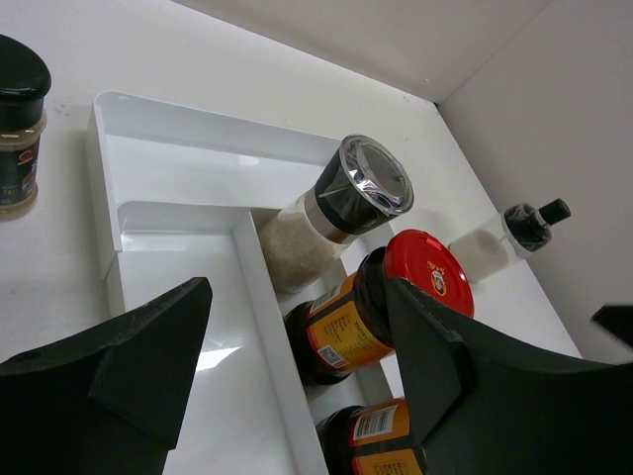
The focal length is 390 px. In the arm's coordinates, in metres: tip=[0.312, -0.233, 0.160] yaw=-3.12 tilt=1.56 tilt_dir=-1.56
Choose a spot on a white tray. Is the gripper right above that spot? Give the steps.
White tray: at (185, 178)
Spot straight below the gripper: (174, 388)
Offset right in the picture ≈ -0.030 m, ignoring height (the point only appears right of the landing spot because of the viewpoint)
Offset up in the picture ≈ 0.171 m
Picture right, in the arm's axes = (cos(yaw), sin(yaw)) = (cos(-3.12), sin(-3.12)) = (-1.000, -0.022)
Picture up, in the arm's axes = (-sin(yaw), cos(yaw)) = (0.022, -1.000)
Move = offset right × picture right + offset up × picture up = -0.030 × (-1.000, -0.022) + 0.171 × (0.022, -1.000) = (0.034, -0.170) m
New position = tip + move = (0.312, -0.233) + (0.034, -0.170) = (0.346, -0.403) m
Distance to move = √(0.034² + (-0.170)²) = 0.173 m
Lined up (within 0.02 m)? 0.173 ≥ 0.02, so no
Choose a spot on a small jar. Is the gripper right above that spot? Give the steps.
Small jar: at (339, 332)
Spot straight below the gripper: (174, 388)
Offset right in the picture ≈ 0.073 m
Offset up in the picture ≈ 0.026 m
Picture right, in the arm's axes = (cos(yaw), sin(yaw)) = (cos(-3.12), sin(-3.12)) = (-1.000, -0.022)
Picture up, in the arm's axes = (-sin(yaw), cos(yaw)) = (0.022, -1.000)
Move = offset right × picture right + offset up × picture up = 0.073 × (-1.000, -0.022) + 0.026 × (0.022, -1.000) = (-0.072, -0.028) m
New position = tip + move = (0.312, -0.233) + (-0.072, -0.028) = (0.240, -0.261) m
Distance to move = √((-0.072)² + (-0.028)²) = 0.077 m
Lined up (within 0.02 m)? 0.077 ≥ 0.02, so no
